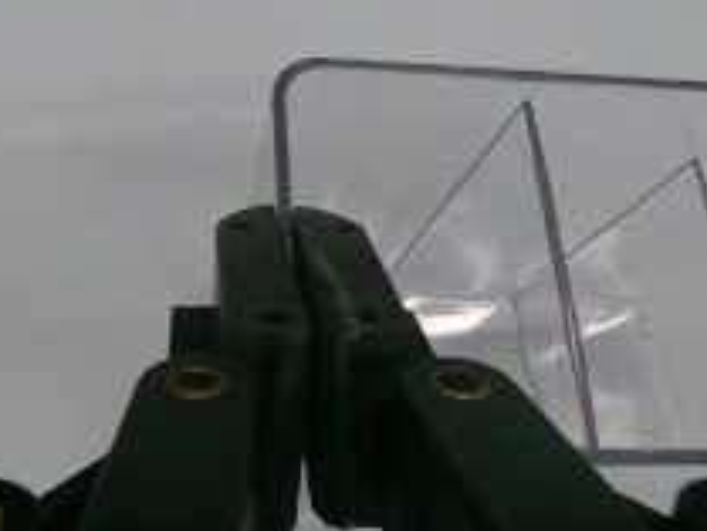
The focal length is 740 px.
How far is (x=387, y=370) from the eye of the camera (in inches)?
3.34

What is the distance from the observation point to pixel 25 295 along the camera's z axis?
20.4cm

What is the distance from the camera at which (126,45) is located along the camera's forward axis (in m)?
0.24

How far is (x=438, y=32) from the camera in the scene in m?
0.27

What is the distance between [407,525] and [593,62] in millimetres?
244

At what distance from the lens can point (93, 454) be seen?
19.6cm

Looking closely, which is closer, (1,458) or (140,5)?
(1,458)

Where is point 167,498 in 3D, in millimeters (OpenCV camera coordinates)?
(-15, 19, 58)

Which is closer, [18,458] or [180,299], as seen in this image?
[18,458]

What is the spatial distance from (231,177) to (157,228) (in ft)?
0.10

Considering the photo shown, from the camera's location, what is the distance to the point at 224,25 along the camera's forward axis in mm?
251

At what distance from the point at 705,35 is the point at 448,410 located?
0.915 feet

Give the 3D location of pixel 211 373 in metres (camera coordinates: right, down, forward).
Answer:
(-0.015, 0.011, 0.075)

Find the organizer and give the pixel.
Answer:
(617, 197)

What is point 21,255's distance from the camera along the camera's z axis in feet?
0.68

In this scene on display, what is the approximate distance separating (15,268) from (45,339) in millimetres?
24

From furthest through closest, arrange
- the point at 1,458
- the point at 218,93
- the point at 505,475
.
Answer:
the point at 218,93, the point at 1,458, the point at 505,475

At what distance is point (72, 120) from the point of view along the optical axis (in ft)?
0.74
